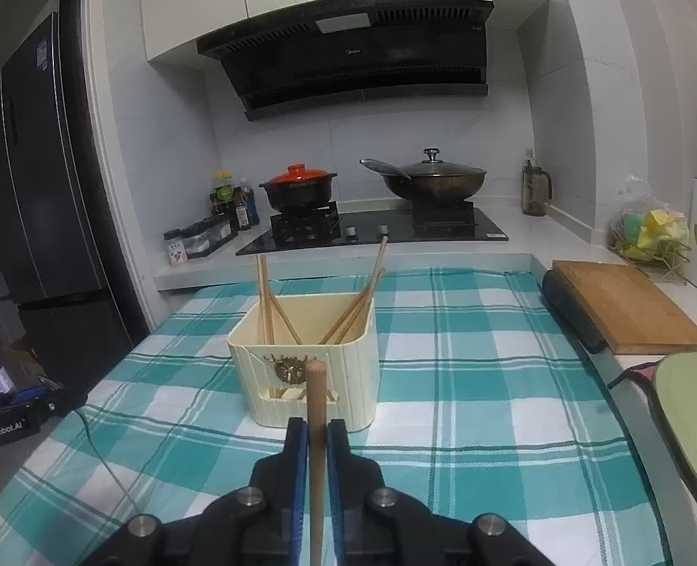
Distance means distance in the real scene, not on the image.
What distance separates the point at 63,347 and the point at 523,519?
5.298 ft

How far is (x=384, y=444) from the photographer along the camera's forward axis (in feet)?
1.193

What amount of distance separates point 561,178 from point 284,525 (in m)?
1.203

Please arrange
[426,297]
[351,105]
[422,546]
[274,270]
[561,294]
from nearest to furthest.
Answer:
[422,546], [561,294], [426,297], [274,270], [351,105]

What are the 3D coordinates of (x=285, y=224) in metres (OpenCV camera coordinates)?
(-0.195, -0.186, 1.080)

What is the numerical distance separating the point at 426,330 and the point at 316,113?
1.022 meters

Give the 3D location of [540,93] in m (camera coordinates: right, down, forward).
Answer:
(0.677, -0.683, 0.953)

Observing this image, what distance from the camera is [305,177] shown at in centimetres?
102.1

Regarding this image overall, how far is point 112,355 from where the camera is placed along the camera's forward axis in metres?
1.025

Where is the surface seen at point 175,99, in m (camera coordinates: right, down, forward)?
(-0.600, -0.701, 1.038)

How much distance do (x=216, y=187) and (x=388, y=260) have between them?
0.864m

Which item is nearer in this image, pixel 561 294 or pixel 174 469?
pixel 174 469

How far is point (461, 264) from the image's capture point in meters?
0.783

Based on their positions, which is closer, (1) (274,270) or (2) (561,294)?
(2) (561,294)

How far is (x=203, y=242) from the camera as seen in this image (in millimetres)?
1055

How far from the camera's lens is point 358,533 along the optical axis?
2.57 inches

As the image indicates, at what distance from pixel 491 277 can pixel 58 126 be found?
1.298m

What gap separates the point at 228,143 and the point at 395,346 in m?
1.188

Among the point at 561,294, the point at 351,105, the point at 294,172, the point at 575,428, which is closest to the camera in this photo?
the point at 575,428

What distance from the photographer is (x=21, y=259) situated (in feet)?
3.175

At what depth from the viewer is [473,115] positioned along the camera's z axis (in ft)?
3.764

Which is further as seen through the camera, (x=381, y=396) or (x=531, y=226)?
(x=531, y=226)

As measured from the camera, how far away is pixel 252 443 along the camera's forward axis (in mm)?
381
